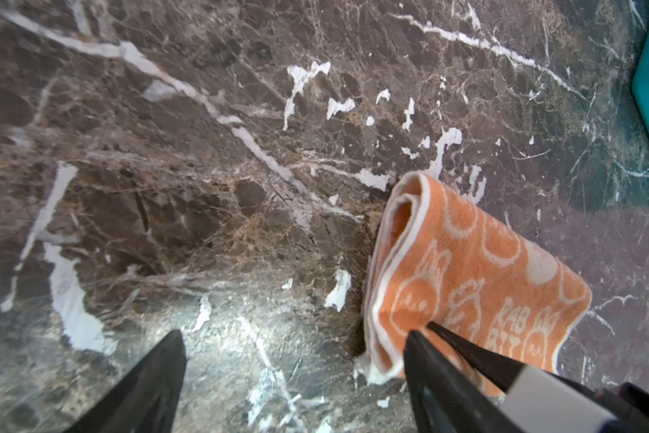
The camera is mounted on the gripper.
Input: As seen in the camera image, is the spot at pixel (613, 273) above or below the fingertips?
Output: above
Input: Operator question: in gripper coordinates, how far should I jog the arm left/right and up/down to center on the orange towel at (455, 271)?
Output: 11.6 cm to the right; 4.2 cm down
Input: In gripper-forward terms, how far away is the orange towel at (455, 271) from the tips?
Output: 8.1 cm
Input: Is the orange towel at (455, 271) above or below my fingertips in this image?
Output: above
